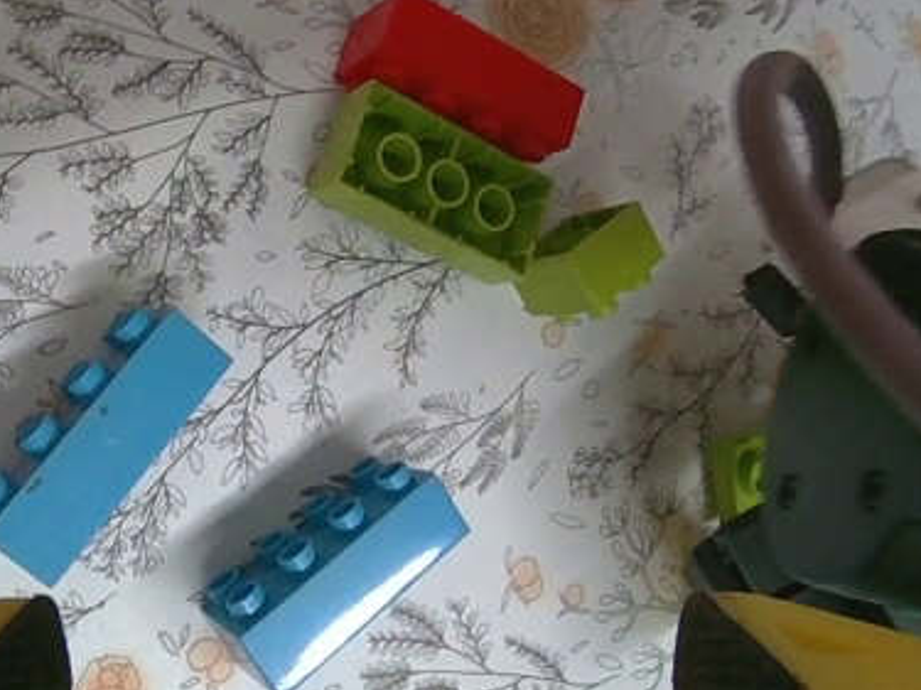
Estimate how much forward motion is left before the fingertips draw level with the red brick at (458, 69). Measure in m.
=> Around 0.188 m to go.
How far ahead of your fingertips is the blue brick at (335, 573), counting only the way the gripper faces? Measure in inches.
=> 4.2 in more.
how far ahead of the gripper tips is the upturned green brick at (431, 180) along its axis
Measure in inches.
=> About 7.4 in along the axis.
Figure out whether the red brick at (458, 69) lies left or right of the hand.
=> I'd say right.
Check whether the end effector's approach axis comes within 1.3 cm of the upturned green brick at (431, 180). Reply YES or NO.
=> NO.
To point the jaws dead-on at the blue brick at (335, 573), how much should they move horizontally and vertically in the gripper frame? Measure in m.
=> Shift 0.006 m to the left and 0.089 m down.
